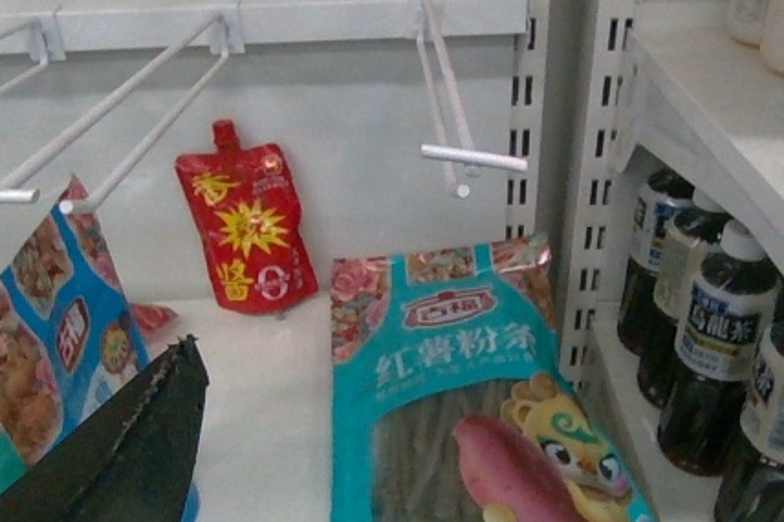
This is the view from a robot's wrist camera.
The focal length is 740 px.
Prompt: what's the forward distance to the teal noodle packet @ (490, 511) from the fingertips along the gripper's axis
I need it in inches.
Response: 8.1 inches

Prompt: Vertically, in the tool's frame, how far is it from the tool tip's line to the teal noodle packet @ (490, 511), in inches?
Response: down by 11.8 inches

